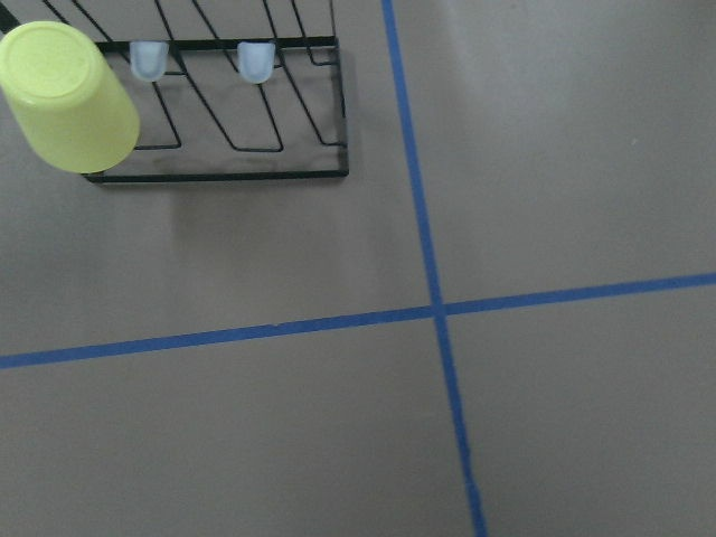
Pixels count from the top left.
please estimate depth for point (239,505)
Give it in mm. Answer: ~398 mm.
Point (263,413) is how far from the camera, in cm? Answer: ~41.3 cm.
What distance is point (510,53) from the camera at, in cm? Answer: ~48.1 cm.
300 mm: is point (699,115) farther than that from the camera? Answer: Yes.
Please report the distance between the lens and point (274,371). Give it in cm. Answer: ~41.9 cm.
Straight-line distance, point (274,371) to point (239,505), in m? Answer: ~0.103 m.
